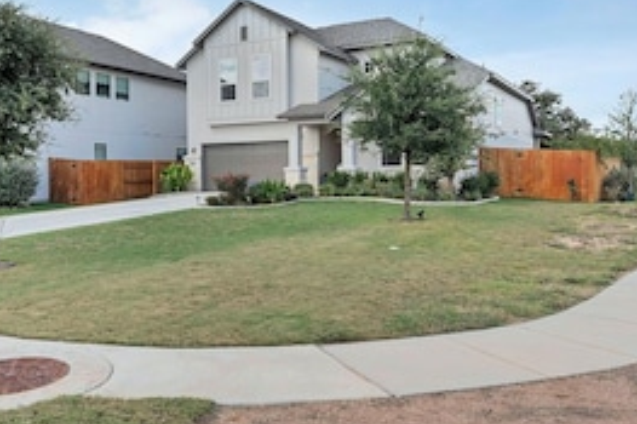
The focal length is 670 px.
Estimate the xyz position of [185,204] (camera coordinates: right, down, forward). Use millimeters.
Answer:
(-4988, -284, 24296)

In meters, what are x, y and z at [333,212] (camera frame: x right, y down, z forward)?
(0.34, -0.02, 20.10)

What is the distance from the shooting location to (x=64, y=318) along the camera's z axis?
722 centimetres

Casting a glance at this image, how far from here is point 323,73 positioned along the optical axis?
28.8 meters

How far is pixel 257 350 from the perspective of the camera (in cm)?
608

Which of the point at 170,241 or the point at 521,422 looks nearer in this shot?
the point at 521,422

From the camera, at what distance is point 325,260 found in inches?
444

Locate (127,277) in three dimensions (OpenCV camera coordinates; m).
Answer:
(-2.92, 0.98, 9.90)

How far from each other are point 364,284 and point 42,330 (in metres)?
4.25

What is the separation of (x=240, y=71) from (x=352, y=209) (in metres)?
11.3

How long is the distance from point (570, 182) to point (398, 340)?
22427 millimetres

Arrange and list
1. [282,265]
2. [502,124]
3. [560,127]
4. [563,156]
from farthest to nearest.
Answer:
1. [560,127]
2. [502,124]
3. [563,156]
4. [282,265]

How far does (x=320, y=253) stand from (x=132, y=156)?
894 inches

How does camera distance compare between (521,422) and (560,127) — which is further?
(560,127)

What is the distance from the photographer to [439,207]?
890 inches

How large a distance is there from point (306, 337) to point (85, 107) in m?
25.9

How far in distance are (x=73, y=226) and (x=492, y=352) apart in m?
14.2

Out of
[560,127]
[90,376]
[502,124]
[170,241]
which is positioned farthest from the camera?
[560,127]

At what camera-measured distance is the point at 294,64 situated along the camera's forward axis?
94.5 feet

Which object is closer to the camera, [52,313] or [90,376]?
[90,376]

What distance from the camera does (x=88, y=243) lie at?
1426cm

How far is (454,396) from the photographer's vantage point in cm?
498

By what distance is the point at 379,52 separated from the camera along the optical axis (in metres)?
17.9
